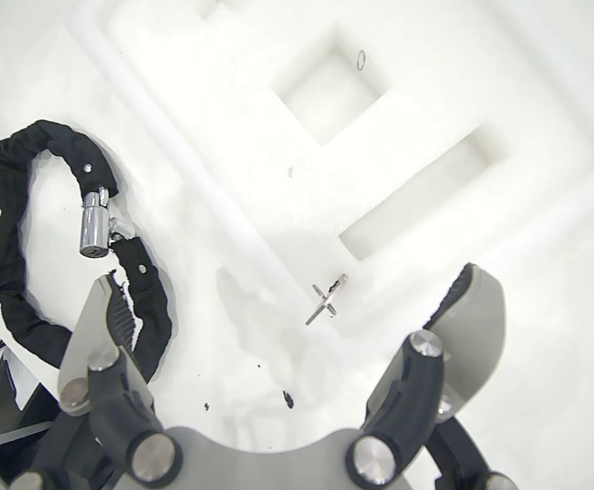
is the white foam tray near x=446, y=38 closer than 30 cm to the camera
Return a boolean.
True
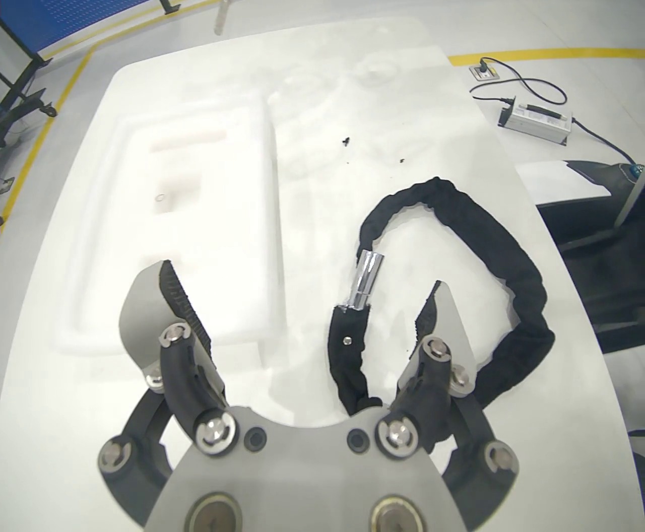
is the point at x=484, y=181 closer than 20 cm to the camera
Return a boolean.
False
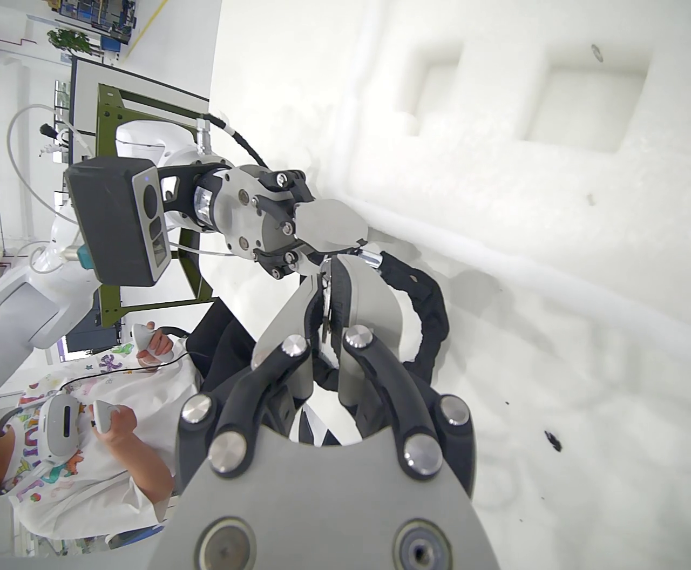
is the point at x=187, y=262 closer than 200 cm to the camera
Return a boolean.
True
